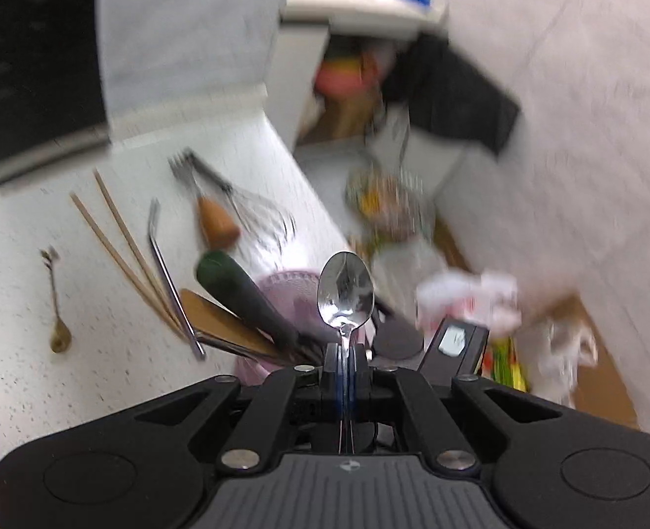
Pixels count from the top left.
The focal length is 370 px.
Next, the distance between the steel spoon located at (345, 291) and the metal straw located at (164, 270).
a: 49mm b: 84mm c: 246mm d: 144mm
c: 246mm
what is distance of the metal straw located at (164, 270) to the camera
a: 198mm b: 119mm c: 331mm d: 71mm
c: 331mm
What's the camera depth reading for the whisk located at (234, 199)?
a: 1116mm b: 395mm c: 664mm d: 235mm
b: 395mm
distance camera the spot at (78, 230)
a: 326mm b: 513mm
a: 326mm
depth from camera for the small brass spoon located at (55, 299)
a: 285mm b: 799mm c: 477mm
a: 285mm
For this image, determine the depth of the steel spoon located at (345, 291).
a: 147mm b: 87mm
a: 147mm
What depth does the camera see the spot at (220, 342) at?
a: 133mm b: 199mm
b: 199mm
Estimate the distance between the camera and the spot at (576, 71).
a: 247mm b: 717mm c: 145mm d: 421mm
b: 717mm
